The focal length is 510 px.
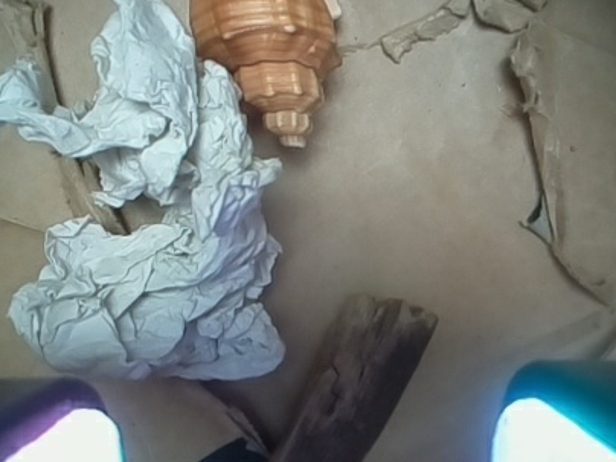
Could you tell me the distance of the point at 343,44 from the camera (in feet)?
0.39

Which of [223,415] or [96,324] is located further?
[223,415]

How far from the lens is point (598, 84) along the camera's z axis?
12.4 centimetres

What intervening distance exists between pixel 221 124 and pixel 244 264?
30mm

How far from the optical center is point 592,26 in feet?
0.40

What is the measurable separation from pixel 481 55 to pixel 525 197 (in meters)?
0.04

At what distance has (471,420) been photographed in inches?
5.18

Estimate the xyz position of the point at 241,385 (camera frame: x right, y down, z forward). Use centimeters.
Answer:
(-1.7, 3.9, 12.6)

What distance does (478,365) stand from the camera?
0.429 ft

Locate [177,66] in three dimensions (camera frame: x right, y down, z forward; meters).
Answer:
(-0.022, -0.027, 0.083)

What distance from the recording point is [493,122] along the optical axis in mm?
125

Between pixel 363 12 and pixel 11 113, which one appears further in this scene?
pixel 363 12

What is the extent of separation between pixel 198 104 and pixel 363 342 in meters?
0.07

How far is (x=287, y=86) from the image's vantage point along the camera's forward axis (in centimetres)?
9.6

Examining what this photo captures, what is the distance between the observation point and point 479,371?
13.1cm

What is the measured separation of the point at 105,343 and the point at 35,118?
4.2cm

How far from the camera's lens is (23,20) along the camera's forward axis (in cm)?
11.2

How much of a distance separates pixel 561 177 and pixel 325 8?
0.07 m

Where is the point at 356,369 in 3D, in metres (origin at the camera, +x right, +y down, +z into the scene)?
(0.011, 0.033, 0.120)

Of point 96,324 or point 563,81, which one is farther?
point 563,81
